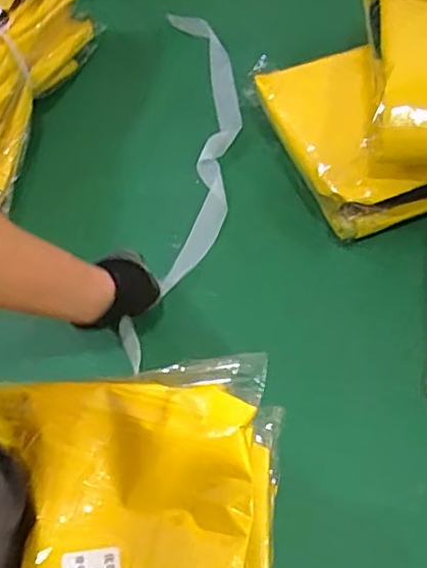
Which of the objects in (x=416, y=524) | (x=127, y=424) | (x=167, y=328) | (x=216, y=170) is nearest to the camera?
(x=127, y=424)

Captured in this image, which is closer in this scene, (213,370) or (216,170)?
(213,370)

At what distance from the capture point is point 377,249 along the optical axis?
68.8 centimetres

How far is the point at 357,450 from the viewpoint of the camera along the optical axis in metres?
0.584

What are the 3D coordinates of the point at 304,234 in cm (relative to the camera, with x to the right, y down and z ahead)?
(11.2, -6.0, 71.4)

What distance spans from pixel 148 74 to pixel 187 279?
1.207 ft

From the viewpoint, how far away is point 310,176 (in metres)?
0.670

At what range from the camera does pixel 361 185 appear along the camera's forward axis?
636 millimetres

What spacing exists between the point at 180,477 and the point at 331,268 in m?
0.399

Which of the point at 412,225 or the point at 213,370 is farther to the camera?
the point at 412,225

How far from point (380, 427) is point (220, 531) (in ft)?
0.990

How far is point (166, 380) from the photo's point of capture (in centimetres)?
39.4

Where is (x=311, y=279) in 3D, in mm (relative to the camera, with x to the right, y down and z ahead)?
(116, -5, 688)

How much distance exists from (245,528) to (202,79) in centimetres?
65.6

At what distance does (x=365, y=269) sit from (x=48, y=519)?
0.458m

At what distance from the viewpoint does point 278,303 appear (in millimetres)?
683

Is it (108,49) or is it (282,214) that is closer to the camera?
(282,214)

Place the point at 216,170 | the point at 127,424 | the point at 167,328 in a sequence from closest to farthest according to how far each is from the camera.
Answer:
1. the point at 127,424
2. the point at 167,328
3. the point at 216,170

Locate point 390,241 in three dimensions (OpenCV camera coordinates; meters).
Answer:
(0.211, -0.050, 0.686)

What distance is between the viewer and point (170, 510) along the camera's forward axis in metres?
0.345

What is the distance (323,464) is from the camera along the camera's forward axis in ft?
1.928

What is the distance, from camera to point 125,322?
0.642m

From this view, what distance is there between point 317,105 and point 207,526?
54.4 centimetres
